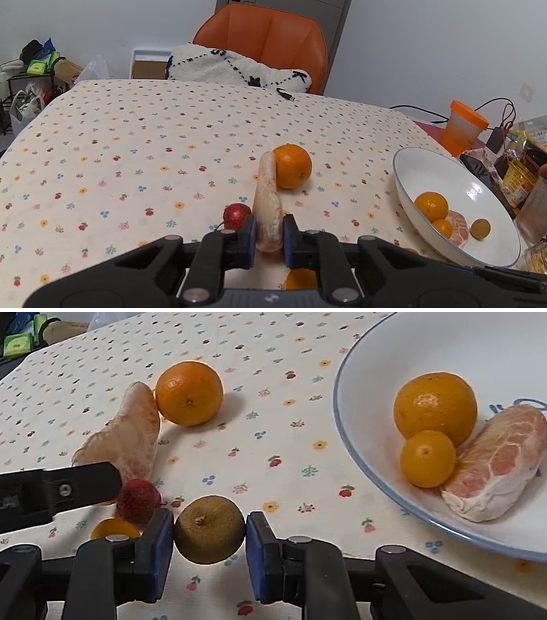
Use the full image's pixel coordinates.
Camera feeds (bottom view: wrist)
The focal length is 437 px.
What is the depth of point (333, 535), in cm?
18.0
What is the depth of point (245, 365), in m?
0.338
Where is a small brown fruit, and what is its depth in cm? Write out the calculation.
Pixel: (209, 538)
Edge pixels: (209, 496), (209, 564)
Apparent span = 564 − 496 = 68 px
Actual span ≈ 2.2 cm
Distance from the camera = focal length × actual span ÷ apparent span = 437 × 2.2 ÷ 68 = 14.1 cm
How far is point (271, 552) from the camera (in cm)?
10.1
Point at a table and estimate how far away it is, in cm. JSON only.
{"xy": [259, 357], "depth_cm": 34.1}
